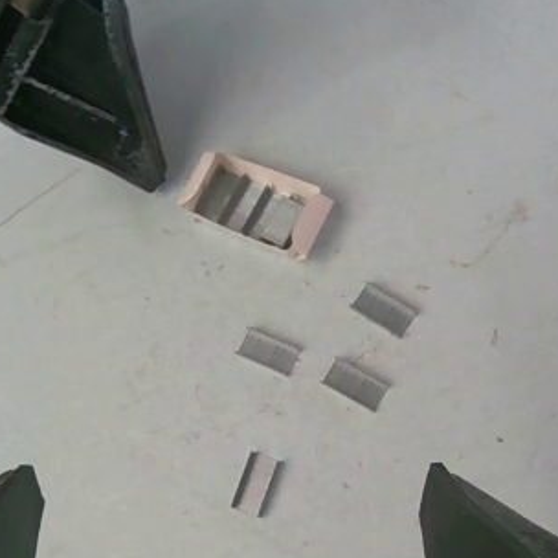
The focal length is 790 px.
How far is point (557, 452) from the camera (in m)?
0.320
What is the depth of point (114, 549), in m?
0.353
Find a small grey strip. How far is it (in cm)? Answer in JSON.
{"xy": [388, 312], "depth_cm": 34.7}
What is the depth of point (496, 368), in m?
0.332
